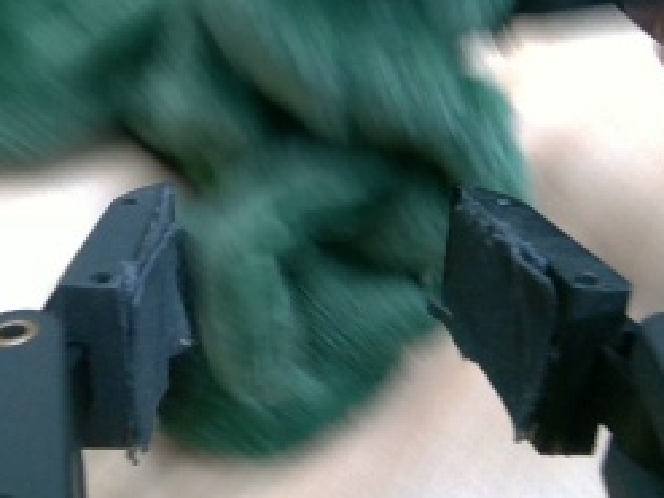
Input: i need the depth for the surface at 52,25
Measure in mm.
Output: Approximately 141mm
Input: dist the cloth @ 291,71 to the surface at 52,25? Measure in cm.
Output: Approximately 6.7cm
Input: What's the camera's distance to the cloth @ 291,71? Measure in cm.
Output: Approximately 13.0cm
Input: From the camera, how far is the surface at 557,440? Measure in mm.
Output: Approximately 86mm
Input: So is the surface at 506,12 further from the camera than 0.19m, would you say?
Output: No
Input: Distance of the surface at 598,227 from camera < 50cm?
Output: Yes
